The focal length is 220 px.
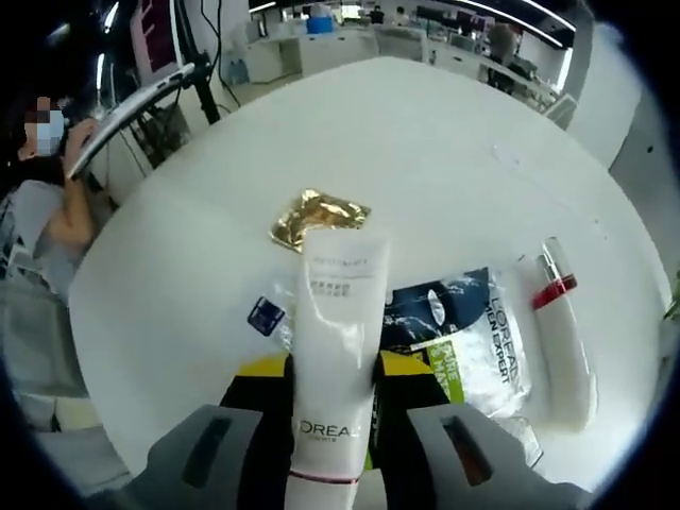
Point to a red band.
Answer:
[555, 291]

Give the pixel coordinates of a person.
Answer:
(48,191)

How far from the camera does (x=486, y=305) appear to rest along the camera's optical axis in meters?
0.135

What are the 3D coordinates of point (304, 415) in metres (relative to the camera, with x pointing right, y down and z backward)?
(-0.016, 0.081, -0.092)

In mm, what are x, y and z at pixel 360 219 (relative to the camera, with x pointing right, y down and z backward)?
(20, -30, -183)

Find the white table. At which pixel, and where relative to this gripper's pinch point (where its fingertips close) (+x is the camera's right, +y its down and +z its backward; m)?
[425, 139], offset (0.104, -0.206, -0.118)

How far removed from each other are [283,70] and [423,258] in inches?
145.33

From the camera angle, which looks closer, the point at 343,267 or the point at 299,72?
the point at 343,267

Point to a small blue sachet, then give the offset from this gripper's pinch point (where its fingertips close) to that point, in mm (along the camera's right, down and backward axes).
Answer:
(267,315), offset (-58, -15, -19)

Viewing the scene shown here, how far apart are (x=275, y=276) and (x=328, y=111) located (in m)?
0.280

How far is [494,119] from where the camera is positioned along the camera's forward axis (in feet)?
0.992

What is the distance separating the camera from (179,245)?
184mm

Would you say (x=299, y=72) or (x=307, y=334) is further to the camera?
(x=299, y=72)

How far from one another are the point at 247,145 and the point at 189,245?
0.538 ft

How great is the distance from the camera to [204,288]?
0.160 meters

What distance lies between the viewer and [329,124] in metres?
0.272

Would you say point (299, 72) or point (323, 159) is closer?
point (323, 159)

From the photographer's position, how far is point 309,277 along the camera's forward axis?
117mm

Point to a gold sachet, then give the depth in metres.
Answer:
[320, 218], 0.185 metres

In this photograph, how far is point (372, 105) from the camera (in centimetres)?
30.4

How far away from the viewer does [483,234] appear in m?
0.169

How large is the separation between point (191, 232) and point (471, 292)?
0.828ft
